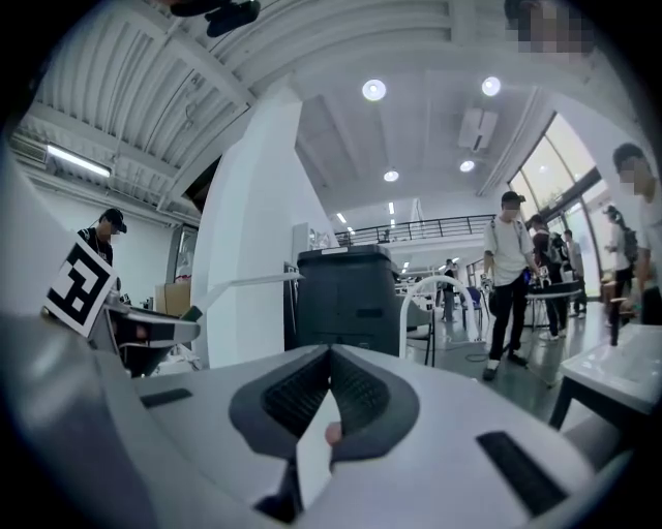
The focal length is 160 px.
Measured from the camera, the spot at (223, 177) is 114.6 cm away.
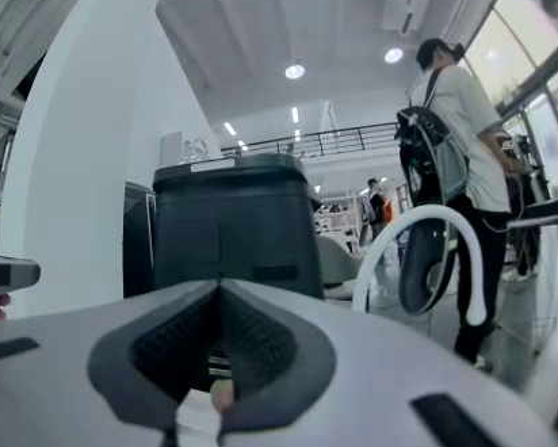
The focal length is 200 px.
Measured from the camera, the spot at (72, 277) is 27.3 cm away.
